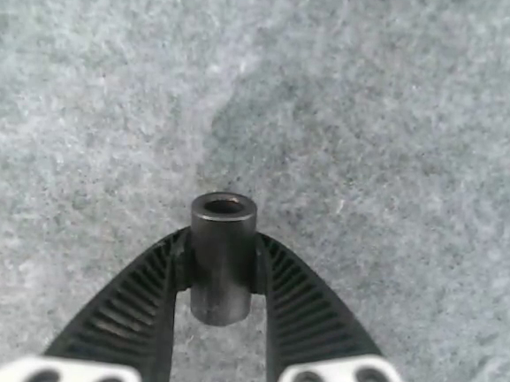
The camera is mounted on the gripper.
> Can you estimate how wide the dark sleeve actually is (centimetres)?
approximately 1.9 cm
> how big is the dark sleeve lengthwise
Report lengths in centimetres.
approximately 3.9 cm
